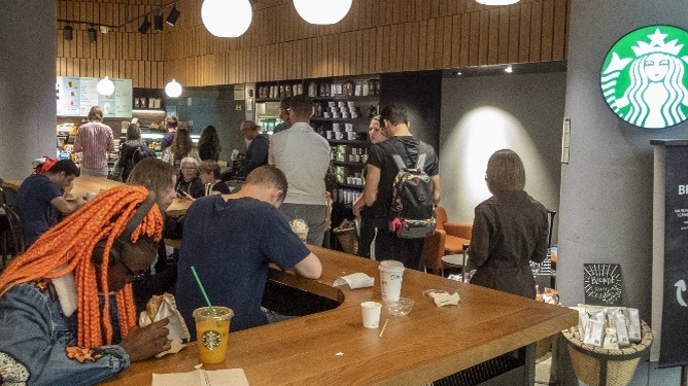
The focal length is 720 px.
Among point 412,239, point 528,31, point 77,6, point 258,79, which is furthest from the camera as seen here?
point 77,6

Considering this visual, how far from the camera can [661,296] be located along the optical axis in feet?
13.8

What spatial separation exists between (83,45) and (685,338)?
44.0 ft

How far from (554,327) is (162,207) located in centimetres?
155

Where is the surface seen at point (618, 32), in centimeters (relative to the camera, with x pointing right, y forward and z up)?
(164, 436, 96)

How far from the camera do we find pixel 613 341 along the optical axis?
4173mm

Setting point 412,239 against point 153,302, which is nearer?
point 153,302

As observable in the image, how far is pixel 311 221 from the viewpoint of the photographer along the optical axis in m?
5.38

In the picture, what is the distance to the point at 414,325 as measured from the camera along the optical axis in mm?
2569

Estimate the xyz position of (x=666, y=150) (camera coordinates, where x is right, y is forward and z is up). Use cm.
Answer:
(181, 410, 24)

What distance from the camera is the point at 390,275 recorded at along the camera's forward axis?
277 cm

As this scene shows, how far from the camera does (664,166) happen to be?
411 cm

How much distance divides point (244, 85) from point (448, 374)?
1048 centimetres

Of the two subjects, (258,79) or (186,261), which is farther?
(258,79)

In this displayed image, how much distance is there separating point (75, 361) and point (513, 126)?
657 centimetres

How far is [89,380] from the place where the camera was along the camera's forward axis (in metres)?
1.82

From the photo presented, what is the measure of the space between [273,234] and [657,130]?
265 centimetres

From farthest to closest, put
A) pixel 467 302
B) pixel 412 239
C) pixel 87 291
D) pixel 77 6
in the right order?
pixel 77 6 → pixel 412 239 → pixel 467 302 → pixel 87 291

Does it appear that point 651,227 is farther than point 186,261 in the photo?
Yes

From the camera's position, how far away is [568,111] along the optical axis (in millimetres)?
4699

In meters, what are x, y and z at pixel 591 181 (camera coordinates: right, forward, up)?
(1.54, 4.53, 0.07)

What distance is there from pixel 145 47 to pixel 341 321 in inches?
542

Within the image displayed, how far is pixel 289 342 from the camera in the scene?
231 centimetres
